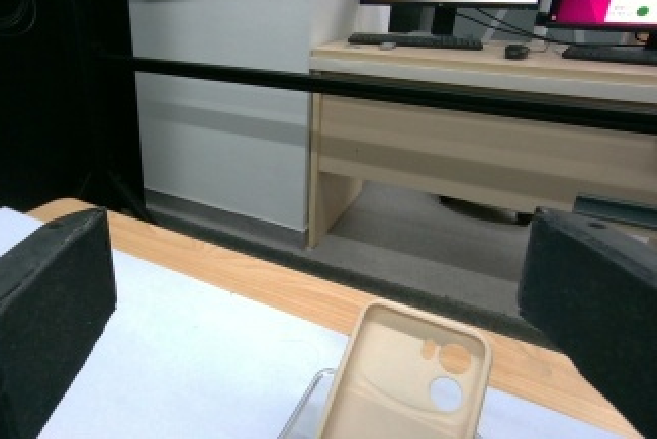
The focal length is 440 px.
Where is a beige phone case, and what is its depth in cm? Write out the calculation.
Position in the image: (415, 367)
Endpoints: (339, 364), (481, 405)
Size in pixels = √((481 - 339)² + (405 - 364)²) = 148 px
Real size ≈ 8.1 cm
Distance = focal length · real size / size in pixels = 440 · 8.1 / 148 = 24.1 cm
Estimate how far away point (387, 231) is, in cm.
181.7
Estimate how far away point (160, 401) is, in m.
0.35
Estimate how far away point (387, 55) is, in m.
1.29
